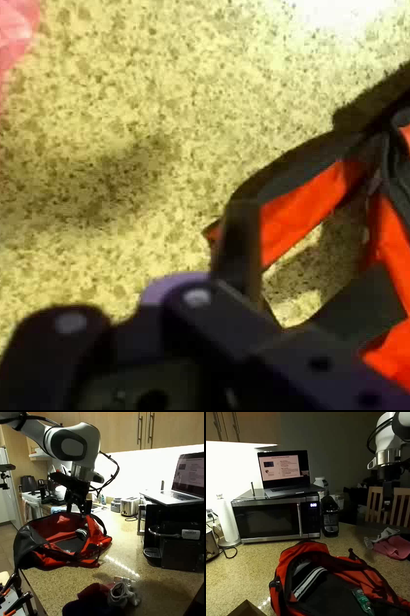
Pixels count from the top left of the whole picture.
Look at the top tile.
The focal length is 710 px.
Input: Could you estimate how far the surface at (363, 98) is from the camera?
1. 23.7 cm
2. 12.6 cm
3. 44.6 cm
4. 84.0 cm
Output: 3.
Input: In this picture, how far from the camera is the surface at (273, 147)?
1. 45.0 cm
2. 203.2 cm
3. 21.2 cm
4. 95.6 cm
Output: 1.
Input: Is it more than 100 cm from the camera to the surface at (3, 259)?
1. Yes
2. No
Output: 2.
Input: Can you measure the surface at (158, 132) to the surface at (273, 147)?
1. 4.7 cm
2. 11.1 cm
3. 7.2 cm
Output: 3.
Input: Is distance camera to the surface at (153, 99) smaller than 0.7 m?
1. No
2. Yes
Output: 2.
